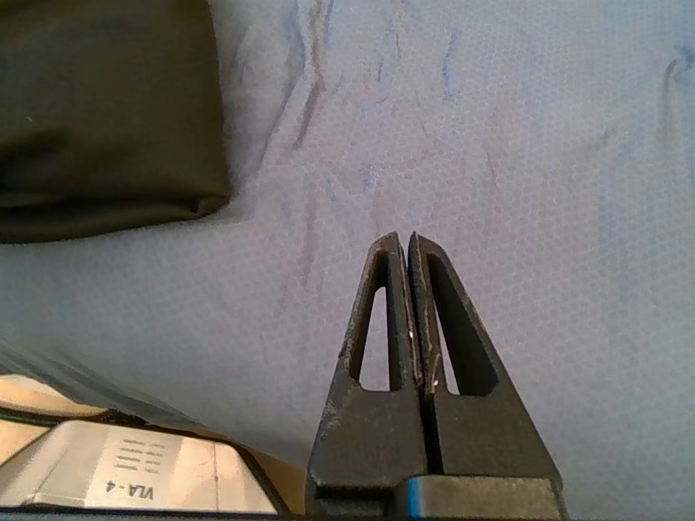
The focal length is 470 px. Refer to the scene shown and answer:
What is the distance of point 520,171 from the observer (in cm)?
29.1

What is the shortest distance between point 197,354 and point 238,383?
1.25 inches

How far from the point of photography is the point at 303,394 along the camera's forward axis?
10.56 inches

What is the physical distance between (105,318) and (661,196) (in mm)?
354

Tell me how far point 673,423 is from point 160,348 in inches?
11.38

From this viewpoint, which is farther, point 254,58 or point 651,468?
point 254,58

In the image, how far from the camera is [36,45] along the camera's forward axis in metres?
0.30

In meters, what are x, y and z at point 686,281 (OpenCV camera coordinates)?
(0.186, 0.012, 0.246)

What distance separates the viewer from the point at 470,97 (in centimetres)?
32.2

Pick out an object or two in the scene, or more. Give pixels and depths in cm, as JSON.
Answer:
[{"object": "garment", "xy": [56, 123], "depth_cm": 26.9}]

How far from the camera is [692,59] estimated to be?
311mm

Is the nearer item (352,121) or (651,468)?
(651,468)

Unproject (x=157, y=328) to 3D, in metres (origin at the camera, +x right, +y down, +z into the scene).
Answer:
(-0.120, 0.042, 0.294)

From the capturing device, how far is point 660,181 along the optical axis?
10.76 inches

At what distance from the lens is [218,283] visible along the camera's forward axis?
11.65 inches

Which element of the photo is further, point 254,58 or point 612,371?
point 254,58

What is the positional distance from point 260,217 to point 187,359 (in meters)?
0.10

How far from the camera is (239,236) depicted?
305 millimetres
